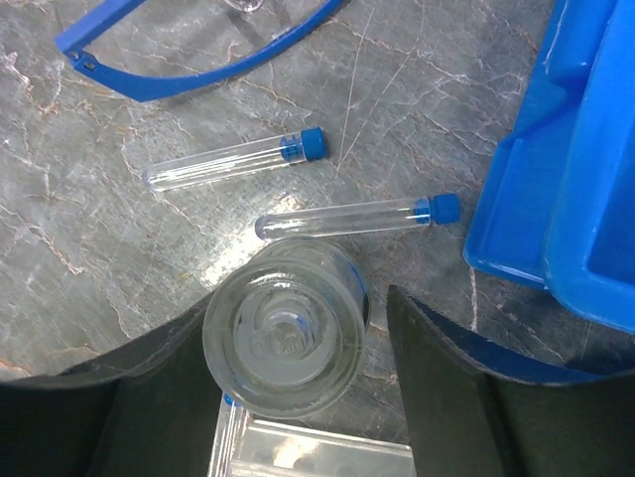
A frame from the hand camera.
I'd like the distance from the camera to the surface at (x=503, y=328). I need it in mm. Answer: Around 171 mm.
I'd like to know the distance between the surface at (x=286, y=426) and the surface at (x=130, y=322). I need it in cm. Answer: It's about 8.9 cm.
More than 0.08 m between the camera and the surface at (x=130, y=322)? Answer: yes
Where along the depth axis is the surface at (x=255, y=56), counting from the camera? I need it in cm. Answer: It's roughly 17.7 cm from the lens.
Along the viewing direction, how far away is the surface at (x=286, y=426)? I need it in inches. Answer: Roughly 7.0 in from the viewpoint.
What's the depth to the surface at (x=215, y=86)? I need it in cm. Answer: Estimated at 18.2 cm.
